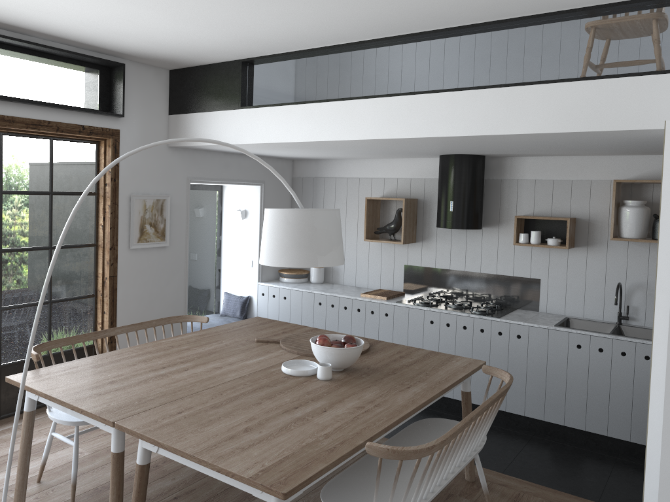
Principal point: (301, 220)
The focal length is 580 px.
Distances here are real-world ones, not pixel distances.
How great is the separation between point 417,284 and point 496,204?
1.13m

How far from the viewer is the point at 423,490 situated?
2402mm

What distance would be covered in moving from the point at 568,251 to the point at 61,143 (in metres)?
4.37

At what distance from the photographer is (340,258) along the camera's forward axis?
9.68 feet

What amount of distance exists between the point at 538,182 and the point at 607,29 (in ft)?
7.02

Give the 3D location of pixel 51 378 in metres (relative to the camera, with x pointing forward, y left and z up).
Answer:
(3.04, 1.32, -0.83)

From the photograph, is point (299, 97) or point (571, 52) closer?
point (571, 52)

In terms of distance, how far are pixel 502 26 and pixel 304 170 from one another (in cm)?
345

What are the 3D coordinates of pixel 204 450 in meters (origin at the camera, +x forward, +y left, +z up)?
(2.25, 0.38, -0.90)

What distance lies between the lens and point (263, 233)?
9.81 feet

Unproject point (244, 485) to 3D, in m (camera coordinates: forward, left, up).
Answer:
(2.15, 0.21, -0.99)

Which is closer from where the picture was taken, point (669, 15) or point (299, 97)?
point (669, 15)

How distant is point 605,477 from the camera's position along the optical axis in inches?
157

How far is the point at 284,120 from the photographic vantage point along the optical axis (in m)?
4.49

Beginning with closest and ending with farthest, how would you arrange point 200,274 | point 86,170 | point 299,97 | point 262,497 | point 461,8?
point 262,497
point 461,8
point 299,97
point 86,170
point 200,274

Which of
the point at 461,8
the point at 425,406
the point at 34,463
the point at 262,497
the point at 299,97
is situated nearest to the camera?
the point at 262,497

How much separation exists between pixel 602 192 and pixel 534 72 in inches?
76.8

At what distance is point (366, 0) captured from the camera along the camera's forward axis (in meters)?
3.23

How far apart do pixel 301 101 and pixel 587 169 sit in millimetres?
2570

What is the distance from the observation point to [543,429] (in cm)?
468

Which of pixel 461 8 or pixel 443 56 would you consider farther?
pixel 443 56

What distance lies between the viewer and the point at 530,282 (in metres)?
5.26

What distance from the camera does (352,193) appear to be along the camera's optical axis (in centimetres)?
635
